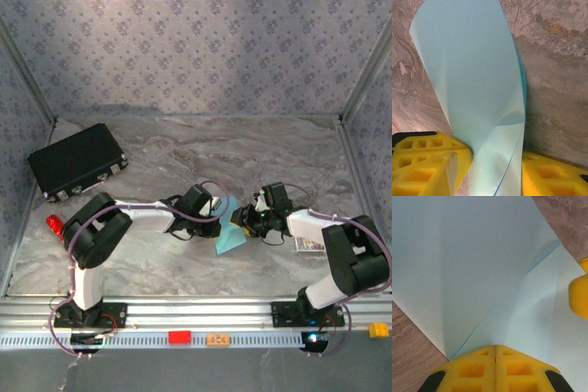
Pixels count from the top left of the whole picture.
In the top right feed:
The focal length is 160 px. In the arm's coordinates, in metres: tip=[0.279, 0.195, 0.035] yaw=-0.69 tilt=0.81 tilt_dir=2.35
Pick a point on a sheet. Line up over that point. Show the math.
Sheet: pixel (474, 81)
Where the gripper would land: (507, 143)
Offset right in the picture ≈ -0.028 m
Offset up in the picture ≈ 0.038 m
Picture right, in the arm's axes = (cos(yaw), sin(yaw)) = (cos(-0.69), sin(-0.69)) = (0.771, -0.637)
Picture up, in the arm's axes = (-sin(yaw), cos(yaw)) = (0.637, 0.771)
Move = offset right × picture right + offset up × picture up = -0.028 × (0.771, -0.637) + 0.038 × (0.637, 0.771) = (0.003, 0.047) m
Goal = tip + move = (0.279, 0.195) + (0.003, 0.047) = (0.282, 0.242) m
Length of the move = √(0.003² + 0.047²) = 0.047 m
Already lined up (within 0.02 m)? 0.047 ≥ 0.02, so no
